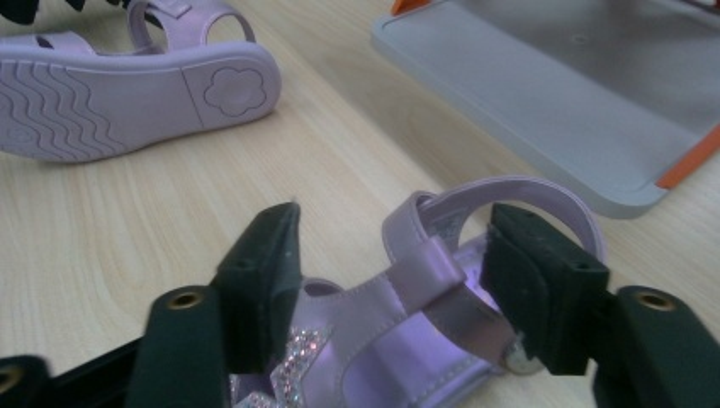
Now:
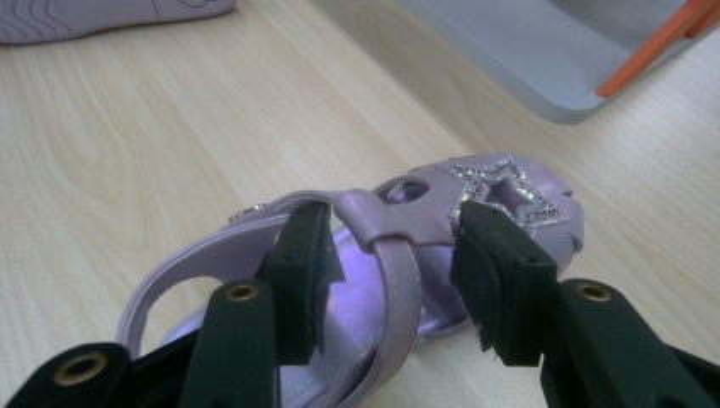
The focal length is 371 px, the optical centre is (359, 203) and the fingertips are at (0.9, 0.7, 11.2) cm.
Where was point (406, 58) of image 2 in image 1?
[442, 152]
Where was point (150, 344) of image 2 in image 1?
out of view
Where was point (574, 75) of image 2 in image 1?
[628, 162]
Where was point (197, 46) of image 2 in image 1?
[238, 153]
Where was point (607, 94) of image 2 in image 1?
[670, 185]
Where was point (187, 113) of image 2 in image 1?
[225, 224]
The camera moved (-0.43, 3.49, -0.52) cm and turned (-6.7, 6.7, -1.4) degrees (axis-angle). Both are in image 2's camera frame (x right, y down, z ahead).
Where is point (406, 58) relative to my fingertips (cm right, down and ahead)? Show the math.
Same point in image 1: (442, 152)
Lens distortion: small
Without the rotation = (442, 152) rotated by (6.7, -6.7, 1.4) degrees = (400, 110)
Disparity in y = 110 - 58 = 52 px
Pixels from centre = 110 - 203 = -93 px
Depth = (focal length × move down - pixels from centre × move ahead) / disparity = (371 × 3.49 - (-93) × (-0.52)) / 52 = (1294.79 - 48.36) / 52 = 1246.43 / 52 = 24.0 cm
Right of the camera = (x - centre x) × depth / focal length = (406 - 359) × 24.0 / 371 = 3.0 cm
Down from the camera = (y - centre y) × depth / focal length = (58 - 203) × 24.0 / 371 = -9.4 cm
From the fingertips = (right, down, depth) - fingertips = (3.0, -9.4, 24.0) - (0.9, 0.7, 11.2) = (2.1, -10.1, 12.8) cm
Is that point where the fingertips would close? no
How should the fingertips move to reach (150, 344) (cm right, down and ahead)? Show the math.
Same point in image 1: out of view, so can't triangulate
Depth ≈ 13.4 cm
Right of the camera = (x - centre x) × depth / focal length = (150 - 359) × 13.4 / 371 = -7.5 cm
Down from the camera = (y - centre y) × depth / focal length = (344 - 203) × 13.4 / 371 = 5.1 cm
From the fingertips = (right, down, depth) - fingertips = (-7.5, 5.1, 13.4) - (0.9, 0.7, 11.2) = (-8.4, 4.4, 2.2) cm
Is that point where the fingertips would close? no
